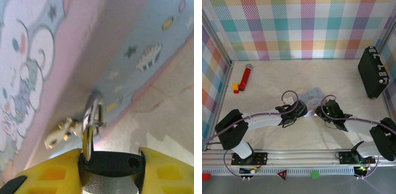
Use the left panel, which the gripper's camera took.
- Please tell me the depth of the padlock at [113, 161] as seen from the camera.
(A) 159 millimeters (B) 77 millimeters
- B
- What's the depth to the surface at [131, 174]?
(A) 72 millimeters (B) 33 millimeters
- A
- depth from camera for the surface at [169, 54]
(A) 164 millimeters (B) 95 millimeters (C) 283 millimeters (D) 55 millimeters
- B
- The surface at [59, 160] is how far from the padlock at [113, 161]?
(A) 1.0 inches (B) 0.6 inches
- A
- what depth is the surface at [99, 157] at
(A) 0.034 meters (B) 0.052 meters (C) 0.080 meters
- C
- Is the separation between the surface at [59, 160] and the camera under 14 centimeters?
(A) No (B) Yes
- B
